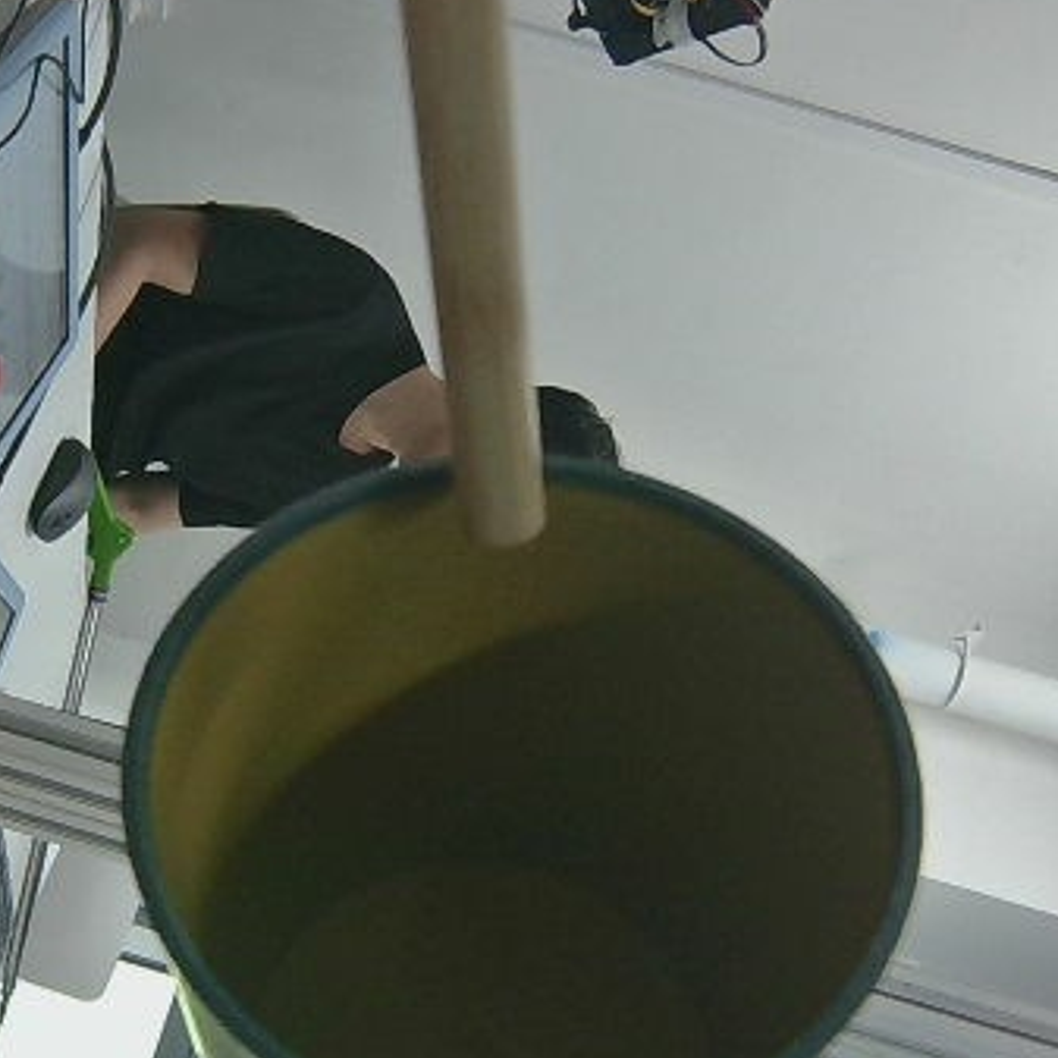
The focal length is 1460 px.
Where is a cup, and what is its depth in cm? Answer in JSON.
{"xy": [525, 846], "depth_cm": 21.0}
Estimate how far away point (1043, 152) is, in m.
2.360
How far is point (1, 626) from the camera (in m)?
1.252
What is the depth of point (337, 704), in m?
0.187
